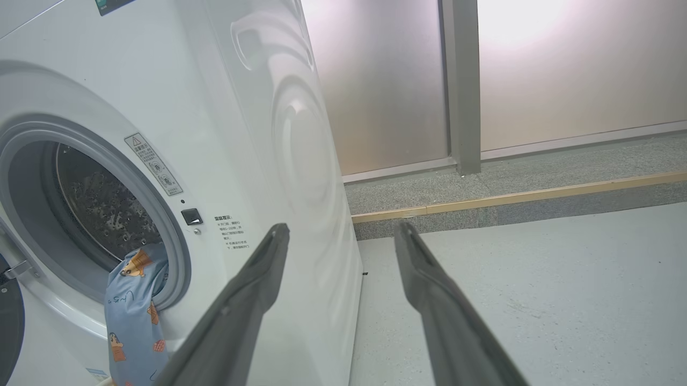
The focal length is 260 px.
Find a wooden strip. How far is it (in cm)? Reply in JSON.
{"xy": [556, 193], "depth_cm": 89.4}
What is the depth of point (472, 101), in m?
1.018
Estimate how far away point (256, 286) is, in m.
0.080
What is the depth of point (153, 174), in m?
0.325
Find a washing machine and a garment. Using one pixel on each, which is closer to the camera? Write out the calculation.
Washing machine: at (168, 143), depth ~ 28.5 cm
Garment: at (139, 357), depth ~ 41.1 cm
Compare the depths: 28.5 < 41.1
Closer to the camera: washing machine
